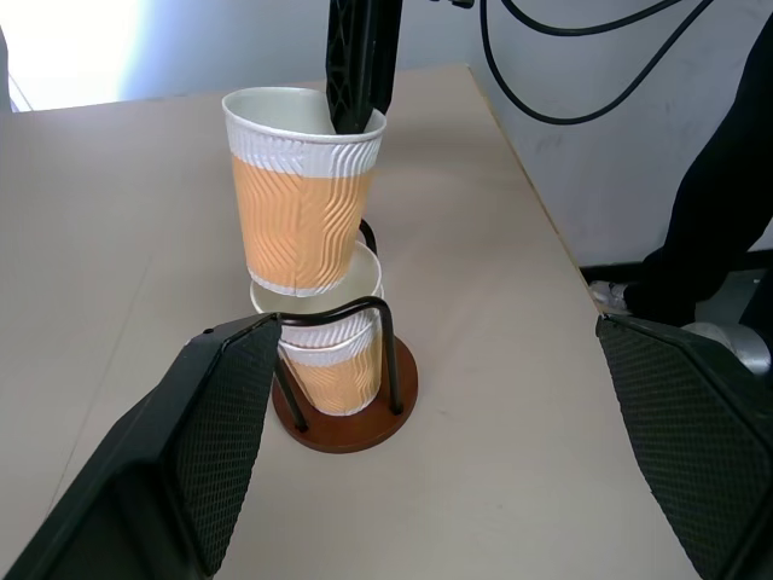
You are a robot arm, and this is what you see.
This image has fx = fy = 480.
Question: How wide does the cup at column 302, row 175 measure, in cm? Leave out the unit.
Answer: 5.9

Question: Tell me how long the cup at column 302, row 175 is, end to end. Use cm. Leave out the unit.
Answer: 10.2

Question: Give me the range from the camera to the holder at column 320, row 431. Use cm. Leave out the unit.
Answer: 30.2

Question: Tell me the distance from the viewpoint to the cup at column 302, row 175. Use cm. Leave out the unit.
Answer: 19.6

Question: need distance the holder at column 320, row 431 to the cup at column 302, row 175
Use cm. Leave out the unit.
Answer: 17.3

